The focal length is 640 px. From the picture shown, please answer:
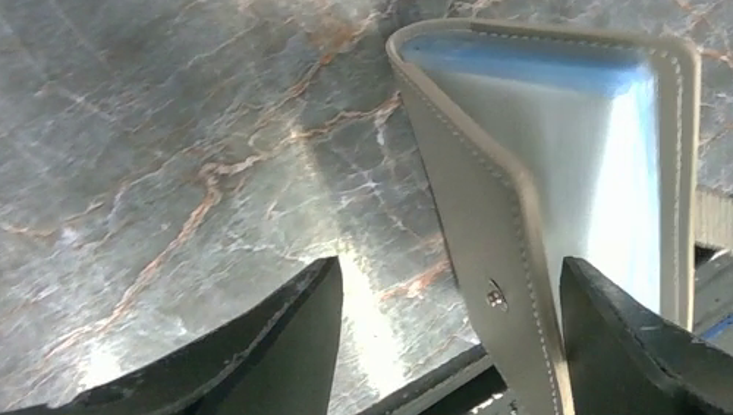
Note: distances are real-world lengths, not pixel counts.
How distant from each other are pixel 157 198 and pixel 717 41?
0.21 metres

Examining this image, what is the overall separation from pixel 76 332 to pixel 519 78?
0.12m

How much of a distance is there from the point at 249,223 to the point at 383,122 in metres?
0.05

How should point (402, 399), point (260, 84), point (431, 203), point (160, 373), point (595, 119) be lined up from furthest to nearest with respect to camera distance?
point (402, 399), point (431, 203), point (260, 84), point (595, 119), point (160, 373)

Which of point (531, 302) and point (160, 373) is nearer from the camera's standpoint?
point (160, 373)

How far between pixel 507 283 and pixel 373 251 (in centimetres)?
6.4

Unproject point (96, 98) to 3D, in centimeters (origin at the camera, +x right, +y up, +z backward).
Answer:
(-5.8, 2.4, -14.6)

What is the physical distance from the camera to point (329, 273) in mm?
134

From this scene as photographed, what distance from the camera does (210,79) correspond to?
155 mm

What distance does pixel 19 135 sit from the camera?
143mm

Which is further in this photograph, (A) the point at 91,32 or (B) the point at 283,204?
(B) the point at 283,204

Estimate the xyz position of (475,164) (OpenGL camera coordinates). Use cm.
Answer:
(2.3, 0.9, -13.3)

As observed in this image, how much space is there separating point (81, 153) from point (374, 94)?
2.83 inches

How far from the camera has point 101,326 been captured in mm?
172

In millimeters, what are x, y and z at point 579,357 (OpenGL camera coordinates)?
(41, -29, -119)

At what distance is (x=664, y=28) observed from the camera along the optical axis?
21.4 centimetres

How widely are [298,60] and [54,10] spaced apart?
2.05 inches

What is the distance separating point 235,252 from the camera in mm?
179

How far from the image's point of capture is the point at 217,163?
6.50 inches

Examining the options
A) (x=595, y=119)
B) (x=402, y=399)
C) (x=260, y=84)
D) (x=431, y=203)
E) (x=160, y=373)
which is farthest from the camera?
(x=402, y=399)

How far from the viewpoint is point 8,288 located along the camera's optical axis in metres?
0.16

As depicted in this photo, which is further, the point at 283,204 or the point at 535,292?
the point at 283,204

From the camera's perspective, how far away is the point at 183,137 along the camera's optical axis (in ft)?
0.52
